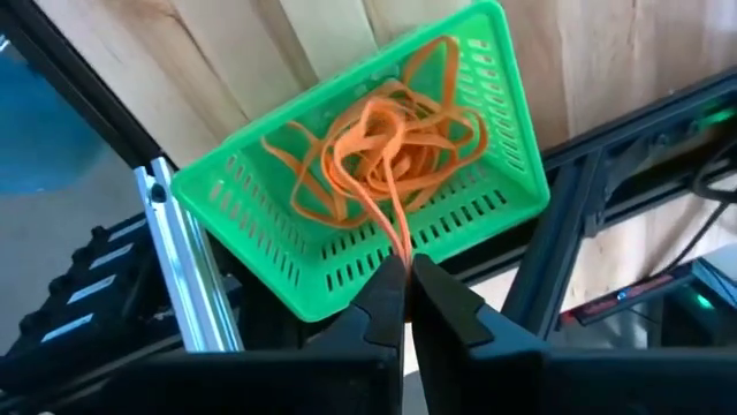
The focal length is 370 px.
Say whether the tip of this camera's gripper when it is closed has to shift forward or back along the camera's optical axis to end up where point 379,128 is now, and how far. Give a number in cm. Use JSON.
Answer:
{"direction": "forward", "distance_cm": 8.9}

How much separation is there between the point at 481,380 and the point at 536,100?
0.213 metres

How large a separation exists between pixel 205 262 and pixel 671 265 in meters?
0.390

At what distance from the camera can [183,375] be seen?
0.112 ft

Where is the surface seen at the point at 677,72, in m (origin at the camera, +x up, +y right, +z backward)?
(0.085, 0.190, -0.232)

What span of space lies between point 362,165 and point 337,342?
0.511ft

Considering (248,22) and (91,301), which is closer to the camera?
(248,22)

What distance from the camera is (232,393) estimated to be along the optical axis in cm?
3.5

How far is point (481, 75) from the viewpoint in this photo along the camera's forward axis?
0.176 meters

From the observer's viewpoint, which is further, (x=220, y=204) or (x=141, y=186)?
(x=141, y=186)

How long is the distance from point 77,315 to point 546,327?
13.48 inches

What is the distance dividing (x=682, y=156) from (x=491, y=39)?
194 millimetres

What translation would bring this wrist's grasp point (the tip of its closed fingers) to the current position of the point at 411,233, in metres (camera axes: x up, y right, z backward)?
(0.003, 0.011, -0.117)

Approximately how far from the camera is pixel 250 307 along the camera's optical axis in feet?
0.779

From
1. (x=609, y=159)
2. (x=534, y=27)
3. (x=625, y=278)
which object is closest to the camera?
(x=534, y=27)

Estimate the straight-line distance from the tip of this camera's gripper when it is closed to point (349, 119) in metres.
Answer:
0.110

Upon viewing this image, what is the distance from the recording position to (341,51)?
0.192m

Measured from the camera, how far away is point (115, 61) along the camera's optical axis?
177mm

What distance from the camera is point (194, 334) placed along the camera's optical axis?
0.188 metres

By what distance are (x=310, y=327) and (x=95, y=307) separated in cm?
19.4

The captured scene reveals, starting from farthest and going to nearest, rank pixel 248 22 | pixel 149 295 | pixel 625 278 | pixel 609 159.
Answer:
pixel 625 278, pixel 149 295, pixel 609 159, pixel 248 22

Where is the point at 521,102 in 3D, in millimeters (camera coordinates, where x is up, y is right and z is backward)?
(46, 64, -163)

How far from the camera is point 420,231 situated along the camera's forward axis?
0.739ft

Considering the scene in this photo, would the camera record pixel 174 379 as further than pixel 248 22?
No

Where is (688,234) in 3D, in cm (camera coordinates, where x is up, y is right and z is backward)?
(-2.4, 27.4, -32.4)

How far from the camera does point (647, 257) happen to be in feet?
1.087

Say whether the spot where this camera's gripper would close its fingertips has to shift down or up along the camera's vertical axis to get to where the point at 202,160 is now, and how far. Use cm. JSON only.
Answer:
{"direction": "up", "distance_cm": 3.8}
